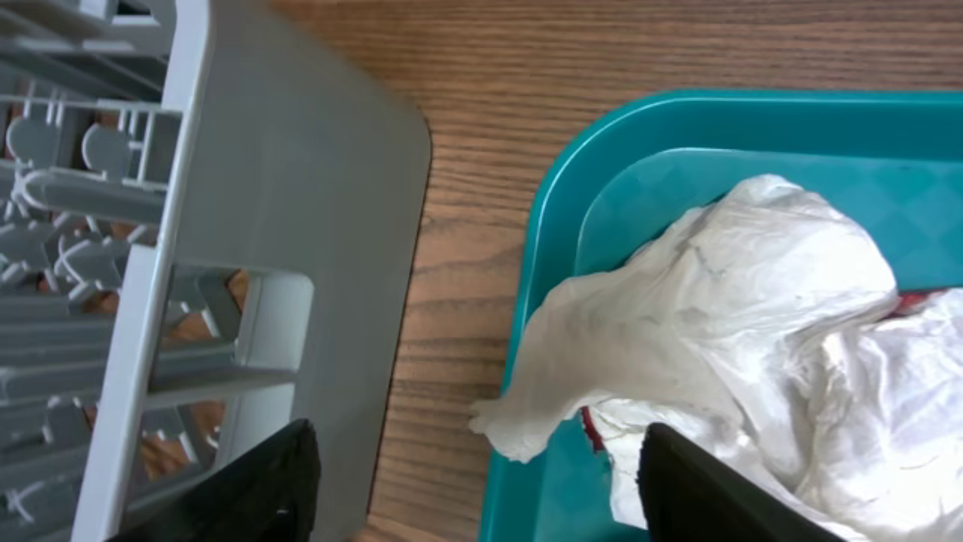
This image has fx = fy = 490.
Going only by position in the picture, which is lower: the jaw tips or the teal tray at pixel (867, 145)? The jaw tips are lower in the picture.
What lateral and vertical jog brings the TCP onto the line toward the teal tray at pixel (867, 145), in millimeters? 119 millimeters right and 44 millimeters up should do it.
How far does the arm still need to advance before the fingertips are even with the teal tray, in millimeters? Roughly 79 millimeters.
